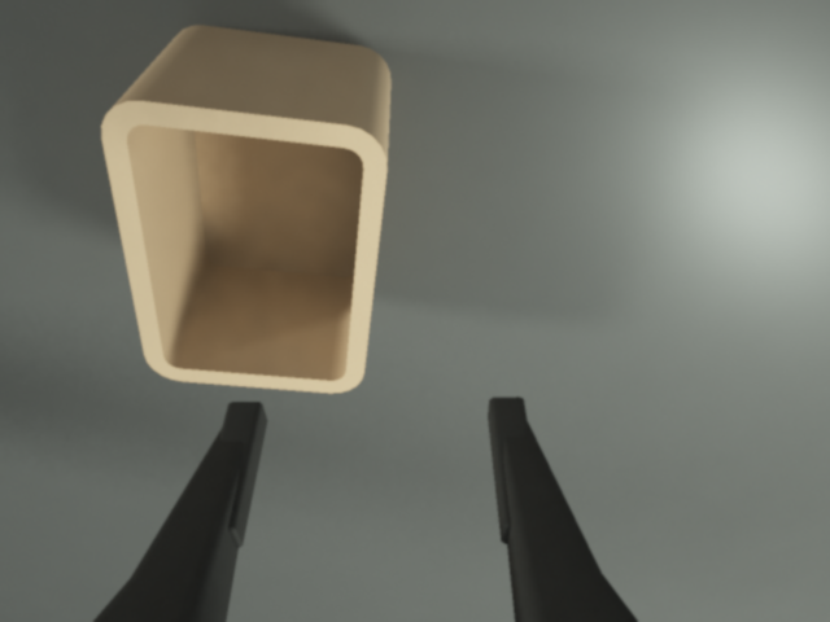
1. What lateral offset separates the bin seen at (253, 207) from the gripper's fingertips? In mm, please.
51mm to the left or so.
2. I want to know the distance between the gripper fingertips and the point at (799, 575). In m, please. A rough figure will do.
The point at (799, 575) is 0.42m away.
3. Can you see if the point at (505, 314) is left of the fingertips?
no
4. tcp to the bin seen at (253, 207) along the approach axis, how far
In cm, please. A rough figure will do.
That'd be 11cm.
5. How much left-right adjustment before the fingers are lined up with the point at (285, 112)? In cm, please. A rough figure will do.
Just about 2cm to the left.
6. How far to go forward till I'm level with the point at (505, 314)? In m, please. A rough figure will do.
Estimated 0.11m.
